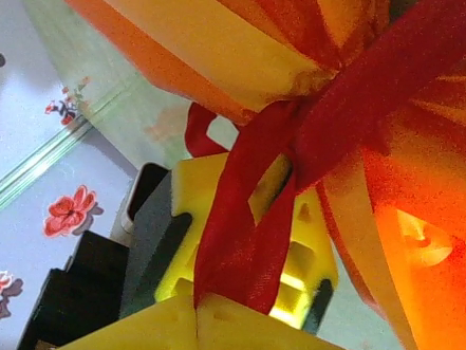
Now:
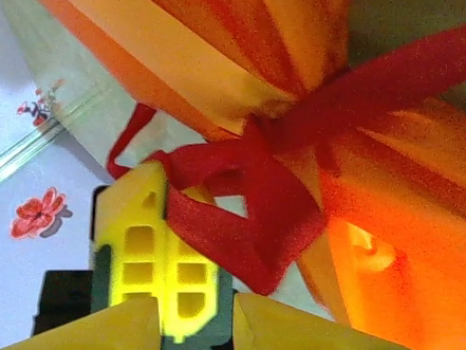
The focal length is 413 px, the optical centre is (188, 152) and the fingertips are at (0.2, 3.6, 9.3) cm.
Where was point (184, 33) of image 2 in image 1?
[205, 2]
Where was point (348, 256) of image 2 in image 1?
[400, 248]
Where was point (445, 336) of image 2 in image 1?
out of view
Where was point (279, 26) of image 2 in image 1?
out of view
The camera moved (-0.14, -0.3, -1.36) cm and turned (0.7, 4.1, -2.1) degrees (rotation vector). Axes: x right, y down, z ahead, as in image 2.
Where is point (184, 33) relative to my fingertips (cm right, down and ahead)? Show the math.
In image 1: (205, 2)
Lens distortion: small
Corrected for the turn = (205, 2) rotated by (-0.7, -4.1, 2.1) degrees = (181, 8)
Parallax in y = 8 - 33 = -25 px
Pixels from centre = 8 - 152 = -144 px
Depth = (focal length * move down - pixels from centre * move ahead) / parallax = (413 * (-0.3) - (-144) * (-1.36)) / (-25) = (-123.9 - 195.84) / (-25) = -319.74 / (-25) = 12.8 cm
Right of the camera = (x - centre x) * depth / focal length = (184 - 188) * 12.8 / 413 = -0.1 cm
Down from the camera = (y - centre y) * depth / focal length = (33 - 152) * 12.8 / 413 = -3.7 cm
Offset = (right, down, depth) - fingertips = (-0.1, -3.7, 12.8) - (0.2, 3.6, 9.3) = (-0.3, -7.3, 3.5) cm
Between the fingers? no
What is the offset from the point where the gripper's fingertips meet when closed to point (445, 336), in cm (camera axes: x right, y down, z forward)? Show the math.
In image 1: out of view, so can't triangulate
Estimated depth ~ 15.4 cm
Right of the camera ~ 9.7 cm
Down from the camera ~ 7.0 cm
Offset = (right, down, depth) - fingertips = (9.7, 7.0, 15.4) - (0.2, 3.6, 9.3) = (9.5, 3.4, 6.1) cm
Between the fingers? no
